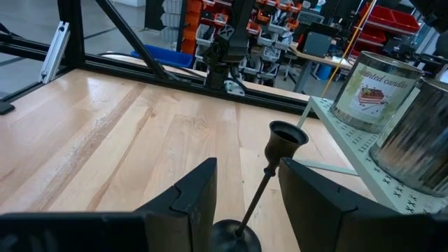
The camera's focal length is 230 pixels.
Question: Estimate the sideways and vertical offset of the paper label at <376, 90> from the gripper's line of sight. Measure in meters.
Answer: Just 0.172 m to the right and 0.003 m up.

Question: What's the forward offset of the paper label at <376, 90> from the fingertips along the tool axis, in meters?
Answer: Approximately 0.172 m.

